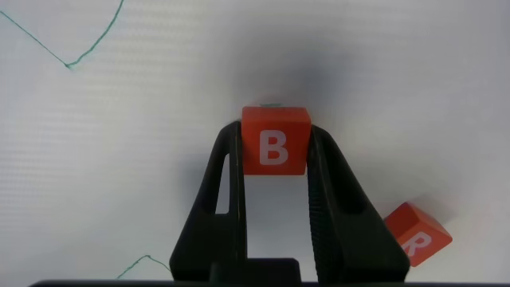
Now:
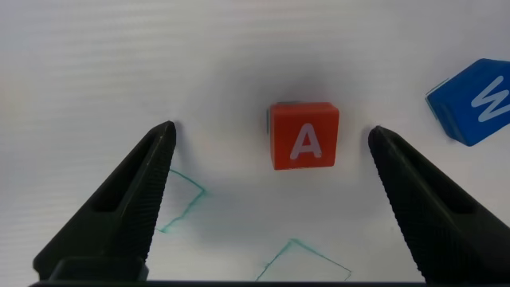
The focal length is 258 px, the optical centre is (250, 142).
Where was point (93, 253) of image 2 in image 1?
on the gripper
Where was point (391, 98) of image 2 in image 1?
out of view
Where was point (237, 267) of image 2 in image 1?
out of view
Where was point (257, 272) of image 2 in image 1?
out of view
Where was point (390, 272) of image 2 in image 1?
out of view
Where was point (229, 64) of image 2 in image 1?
out of view
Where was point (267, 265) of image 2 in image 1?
out of view
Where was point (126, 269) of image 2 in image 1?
on the gripper
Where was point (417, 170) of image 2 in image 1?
on the gripper
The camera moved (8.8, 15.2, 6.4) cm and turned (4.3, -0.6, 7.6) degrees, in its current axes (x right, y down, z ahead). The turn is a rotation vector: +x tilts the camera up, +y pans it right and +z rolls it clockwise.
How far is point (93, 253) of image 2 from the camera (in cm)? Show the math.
Match in image 1: it moves with the camera, so can't triangulate
Depth ≈ 6.4 cm
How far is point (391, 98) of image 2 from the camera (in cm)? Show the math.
Match in image 1: out of view, so can't triangulate
Depth ≈ 13.1 cm
